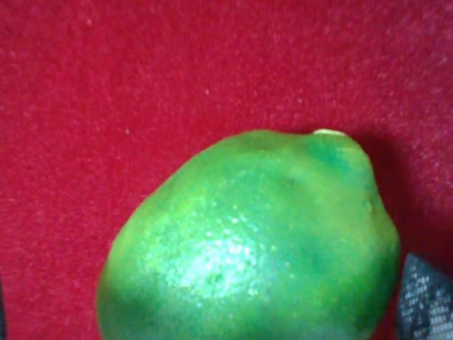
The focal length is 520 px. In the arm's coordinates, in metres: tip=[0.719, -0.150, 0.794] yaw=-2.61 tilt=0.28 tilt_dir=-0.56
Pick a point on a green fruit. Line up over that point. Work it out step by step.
Green fruit: pixel (257, 262)
Spot straight below the gripper: (193, 293)
Error right in the picture ≈ 0.014 m
Error up in the picture ≈ 0.010 m
Picture right, in the arm's axes = (cos(yaw), sin(yaw)) = (cos(-2.61), sin(-2.61)) = (-0.862, -0.507)
Picture up, in the arm's axes = (-sin(yaw), cos(yaw)) = (0.507, -0.862)
Move = error right * picture right + error up * picture up = 0.014 * (-0.862, -0.507) + 0.010 * (0.507, -0.862) = (-0.007, -0.016) m
Goal = tip + move = (0.719, -0.150) + (-0.007, -0.016) = (0.712, -0.166) m
Length of the move = sqrt((-0.007)^2 + (-0.016)^2) = 0.017 m
Already lined up (within 0.02 m)? 0.017 < 0.02, so yes
